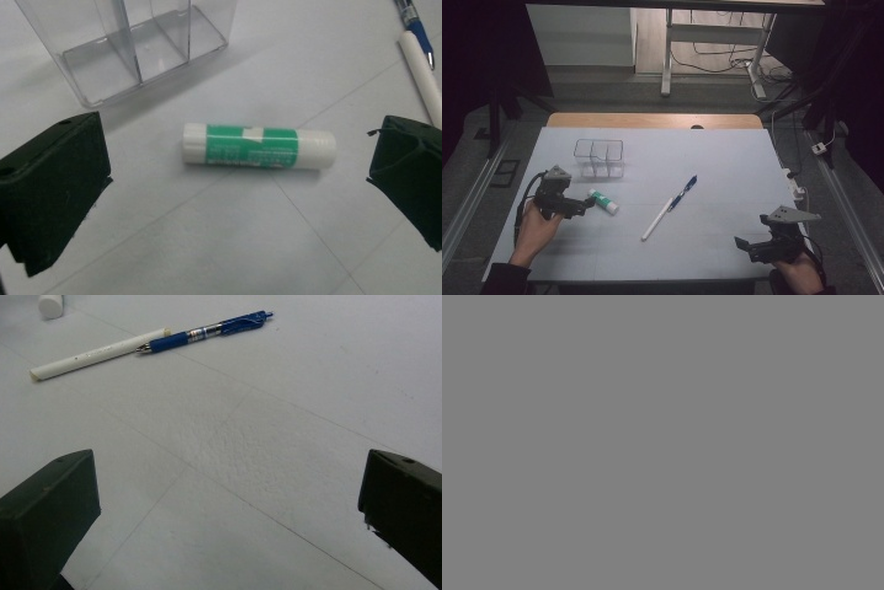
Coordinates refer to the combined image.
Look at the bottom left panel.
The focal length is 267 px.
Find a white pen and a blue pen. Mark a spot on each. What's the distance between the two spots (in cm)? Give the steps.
White pen: pixel (96, 353), depth ≈ 27.4 cm
Blue pen: pixel (207, 332), depth ≈ 27.2 cm
Difference in the image plane ≈ 11.7 cm
Depth difference = 27.4 - 27.2 = 0.2 cm
Straight-line distance = √(difference in the image plane² + depth difference²) = √(11.7² + 0.2²) = 11.7 cm
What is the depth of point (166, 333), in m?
0.282
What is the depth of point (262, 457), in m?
0.198
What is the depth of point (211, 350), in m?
0.266
